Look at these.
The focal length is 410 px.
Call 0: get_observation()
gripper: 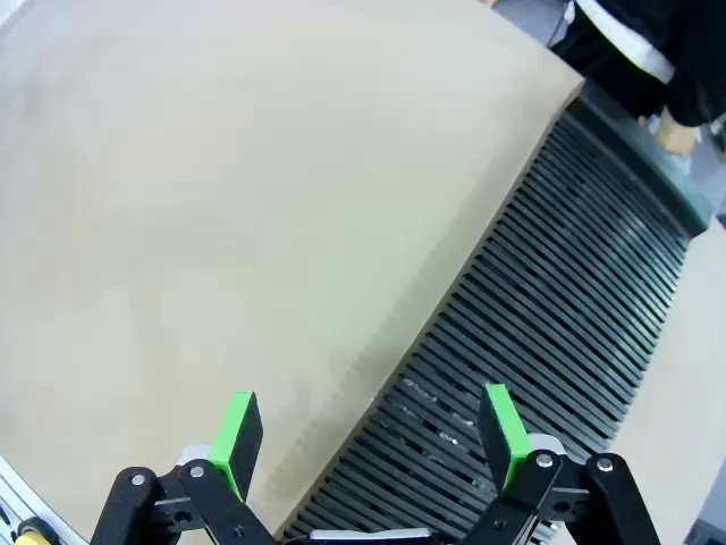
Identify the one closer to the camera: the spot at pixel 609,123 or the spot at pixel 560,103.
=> spot at pixel 609,123
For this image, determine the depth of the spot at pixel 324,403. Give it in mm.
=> 257
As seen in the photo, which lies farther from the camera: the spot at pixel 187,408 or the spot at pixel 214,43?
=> spot at pixel 214,43
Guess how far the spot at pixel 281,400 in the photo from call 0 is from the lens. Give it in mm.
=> 254
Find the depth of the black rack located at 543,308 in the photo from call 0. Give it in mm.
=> 270
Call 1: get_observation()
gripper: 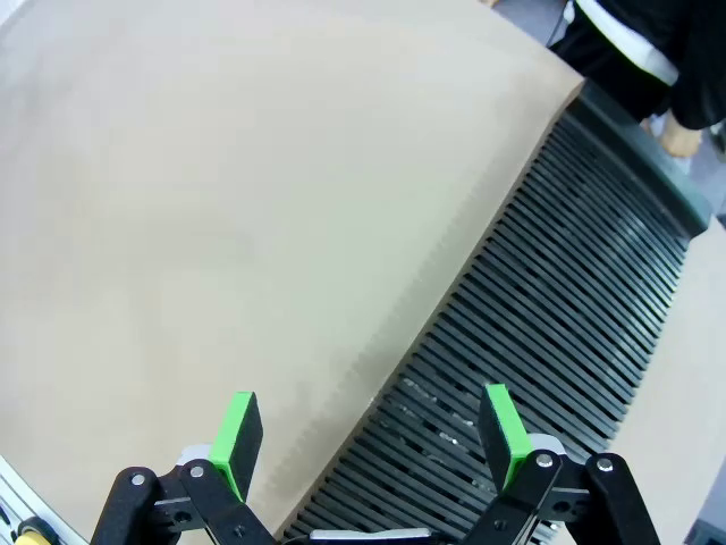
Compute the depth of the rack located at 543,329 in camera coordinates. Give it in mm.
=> 265
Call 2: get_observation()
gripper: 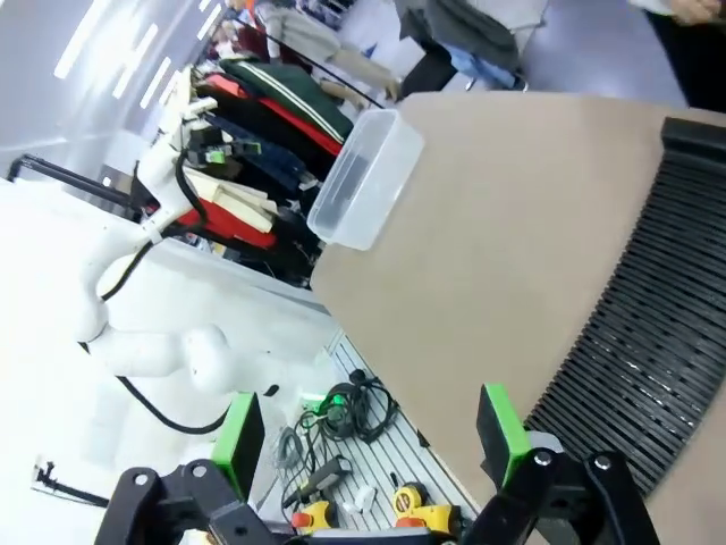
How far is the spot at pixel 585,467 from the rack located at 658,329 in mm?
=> 356
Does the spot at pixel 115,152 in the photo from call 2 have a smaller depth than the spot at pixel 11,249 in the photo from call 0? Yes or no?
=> no
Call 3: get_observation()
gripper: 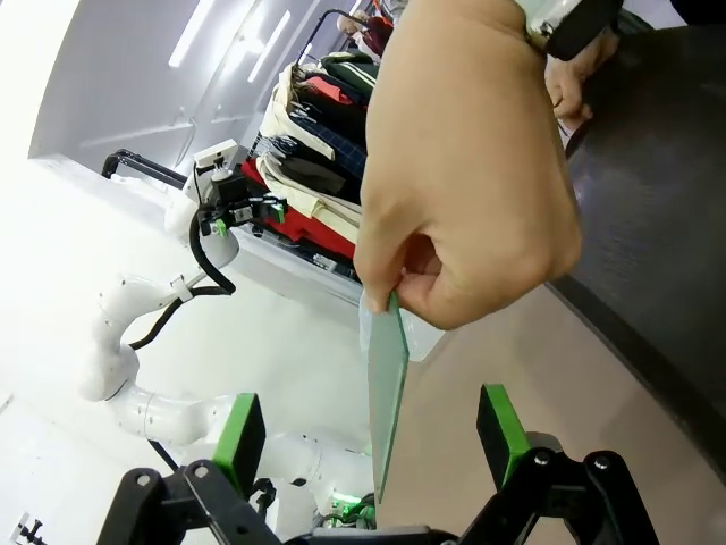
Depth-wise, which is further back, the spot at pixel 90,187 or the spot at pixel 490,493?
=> spot at pixel 90,187
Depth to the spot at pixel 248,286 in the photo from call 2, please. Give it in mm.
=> 2121
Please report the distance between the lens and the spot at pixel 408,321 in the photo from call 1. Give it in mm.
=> 273
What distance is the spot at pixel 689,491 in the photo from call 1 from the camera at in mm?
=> 273
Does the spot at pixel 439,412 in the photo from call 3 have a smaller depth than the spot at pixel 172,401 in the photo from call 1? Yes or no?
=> no
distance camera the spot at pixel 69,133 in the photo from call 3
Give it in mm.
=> 1816
